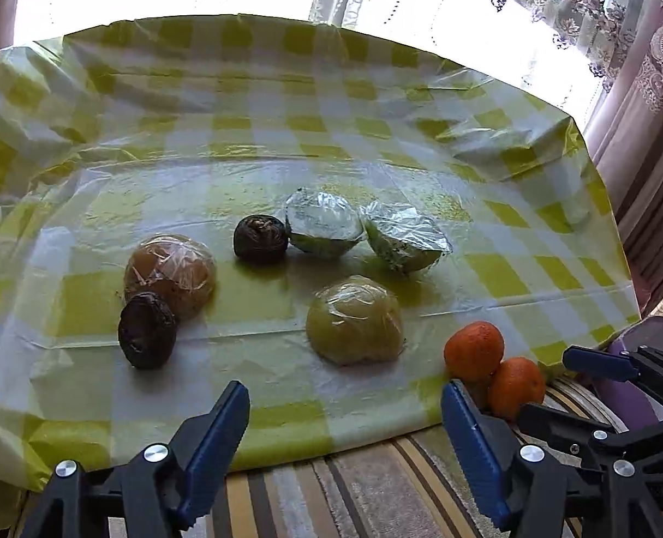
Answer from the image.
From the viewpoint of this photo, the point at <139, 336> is 0.149m away.
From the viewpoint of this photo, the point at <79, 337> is 0.158m away.
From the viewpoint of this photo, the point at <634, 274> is 0.988m away.
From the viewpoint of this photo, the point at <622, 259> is 0.376m away.
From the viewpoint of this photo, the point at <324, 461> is 0.145m away.
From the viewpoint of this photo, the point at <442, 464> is 0.140m away.
